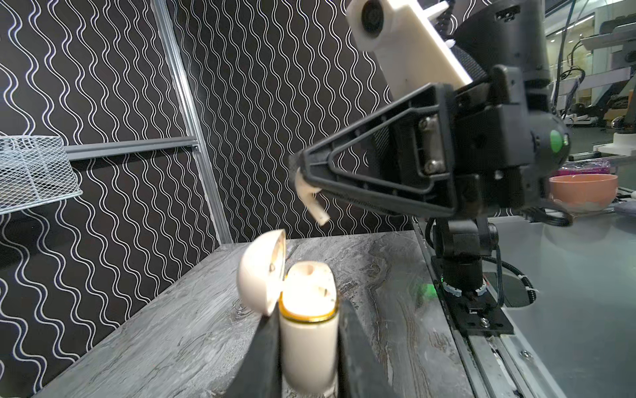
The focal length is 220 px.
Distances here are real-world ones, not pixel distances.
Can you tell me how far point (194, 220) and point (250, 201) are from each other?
208mm

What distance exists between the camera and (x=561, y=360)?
0.921 feet

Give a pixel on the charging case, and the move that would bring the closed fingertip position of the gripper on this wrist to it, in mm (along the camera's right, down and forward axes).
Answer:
(308, 344), offset (-1, -3, -23)

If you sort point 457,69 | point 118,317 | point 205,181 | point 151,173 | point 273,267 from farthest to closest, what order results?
1. point 205,181
2. point 151,173
3. point 118,317
4. point 457,69
5. point 273,267

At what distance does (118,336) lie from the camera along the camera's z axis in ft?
1.625

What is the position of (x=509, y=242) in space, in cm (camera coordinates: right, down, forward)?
(46.0, 12.4, 51.8)

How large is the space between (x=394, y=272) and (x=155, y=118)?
83.3 cm

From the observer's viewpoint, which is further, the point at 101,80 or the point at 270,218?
the point at 270,218

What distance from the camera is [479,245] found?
13.60 inches

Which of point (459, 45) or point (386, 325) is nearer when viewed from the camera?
point (459, 45)

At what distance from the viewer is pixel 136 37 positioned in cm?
70.2

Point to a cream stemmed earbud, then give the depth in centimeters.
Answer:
(310, 196), 11.6 centimeters

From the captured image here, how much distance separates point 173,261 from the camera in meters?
0.722

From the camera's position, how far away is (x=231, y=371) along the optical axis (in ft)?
1.176

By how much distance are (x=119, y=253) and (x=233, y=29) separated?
70.0cm

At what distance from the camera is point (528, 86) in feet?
0.526

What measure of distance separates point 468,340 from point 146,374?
532mm

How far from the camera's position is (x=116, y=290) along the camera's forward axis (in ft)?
1.873

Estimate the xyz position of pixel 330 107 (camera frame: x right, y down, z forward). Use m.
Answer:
(0.055, -0.226, 0.687)
